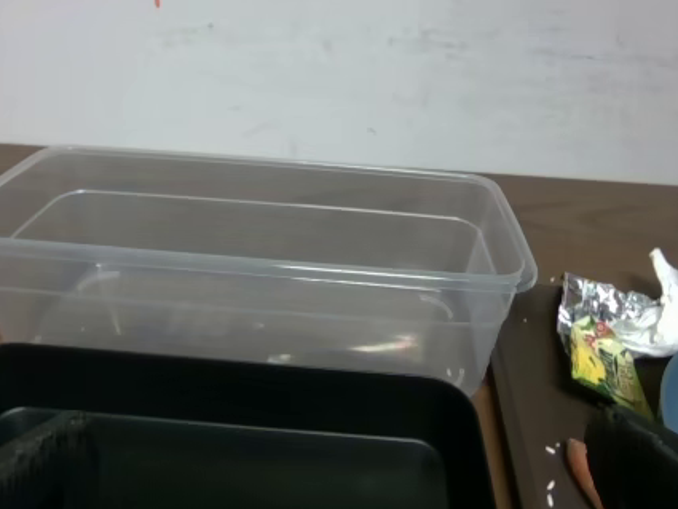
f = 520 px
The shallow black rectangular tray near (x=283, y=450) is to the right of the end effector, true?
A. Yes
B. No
B
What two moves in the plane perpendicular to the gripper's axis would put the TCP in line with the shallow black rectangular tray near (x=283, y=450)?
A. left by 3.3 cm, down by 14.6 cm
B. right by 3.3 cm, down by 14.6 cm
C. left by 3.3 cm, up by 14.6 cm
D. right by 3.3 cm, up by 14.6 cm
A
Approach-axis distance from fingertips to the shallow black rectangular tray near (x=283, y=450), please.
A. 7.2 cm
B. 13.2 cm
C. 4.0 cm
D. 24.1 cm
B
